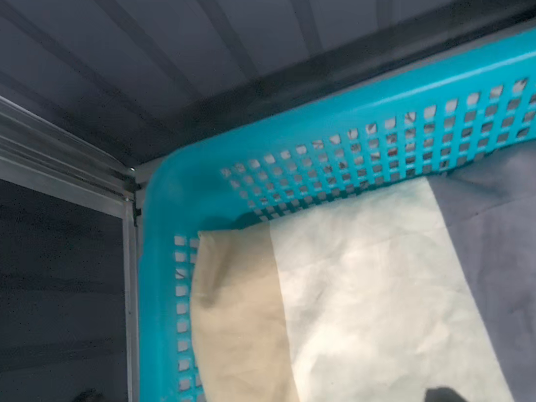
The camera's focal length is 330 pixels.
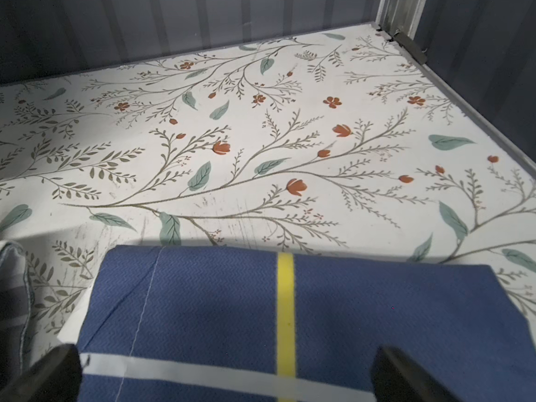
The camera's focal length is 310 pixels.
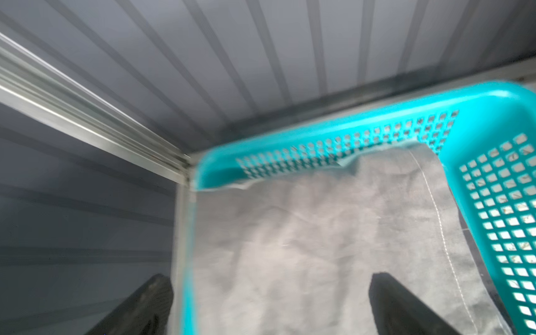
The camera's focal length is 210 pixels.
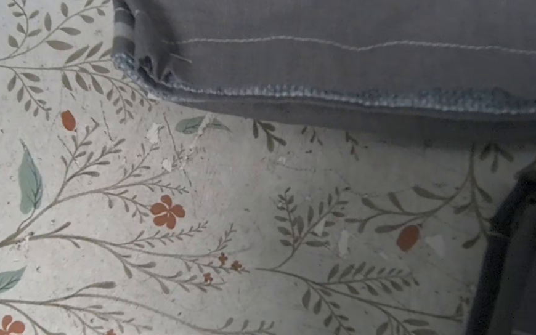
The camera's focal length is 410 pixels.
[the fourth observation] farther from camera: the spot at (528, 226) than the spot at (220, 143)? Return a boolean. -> False
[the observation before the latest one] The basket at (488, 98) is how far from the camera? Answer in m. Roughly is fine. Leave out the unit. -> 0.19
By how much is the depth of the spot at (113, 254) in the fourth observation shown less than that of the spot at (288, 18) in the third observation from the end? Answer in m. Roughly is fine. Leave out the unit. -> 0.20
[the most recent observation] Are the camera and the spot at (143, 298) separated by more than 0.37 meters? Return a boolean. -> False
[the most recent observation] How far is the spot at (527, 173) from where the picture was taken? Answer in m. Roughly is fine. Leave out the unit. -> 0.16
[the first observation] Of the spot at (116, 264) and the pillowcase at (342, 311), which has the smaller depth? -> pillowcase at (342, 311)
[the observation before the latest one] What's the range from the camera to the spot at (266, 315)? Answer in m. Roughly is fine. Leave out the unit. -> 0.21
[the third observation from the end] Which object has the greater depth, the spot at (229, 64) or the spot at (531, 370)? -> spot at (229, 64)
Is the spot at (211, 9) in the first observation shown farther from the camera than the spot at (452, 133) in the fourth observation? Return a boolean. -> True
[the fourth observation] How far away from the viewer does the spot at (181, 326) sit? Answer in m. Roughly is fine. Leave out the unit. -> 0.17
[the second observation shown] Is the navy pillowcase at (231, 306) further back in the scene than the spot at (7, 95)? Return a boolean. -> False
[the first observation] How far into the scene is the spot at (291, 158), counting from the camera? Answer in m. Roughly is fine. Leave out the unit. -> 0.21
